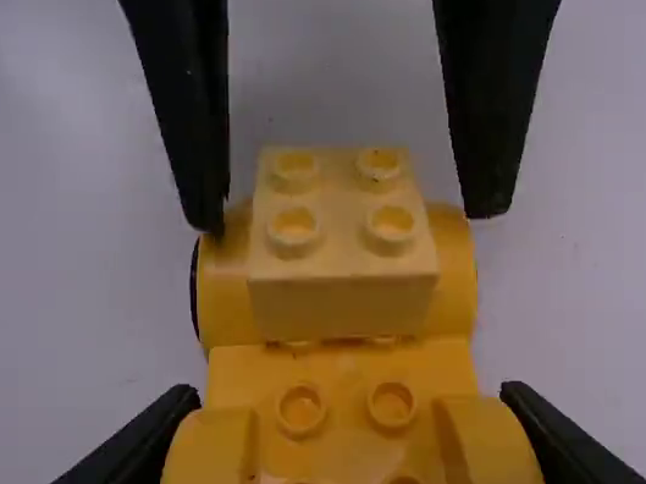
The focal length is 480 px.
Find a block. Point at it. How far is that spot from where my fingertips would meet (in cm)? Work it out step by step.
Where the fingertips would meet: pixel (355, 412), depth ≈ 9.5 cm
Block: pixel (343, 267), depth ≈ 8.0 cm
Forward = object depth - fingertip depth = 8.0 - 9.5 = -1.5 cm
Right of the fingertips ≈ -0.2 cm
Down from the fingertips ≈ -3.0 cm
Total distance = sqrt(forward^2 + right^2 + down^2) = sqrt((-1.5)^2 + (-0.2)^2 + (-3.0)^2) = 3.4 cm
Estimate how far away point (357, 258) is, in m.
0.08
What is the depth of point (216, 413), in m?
0.08
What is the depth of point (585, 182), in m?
0.16
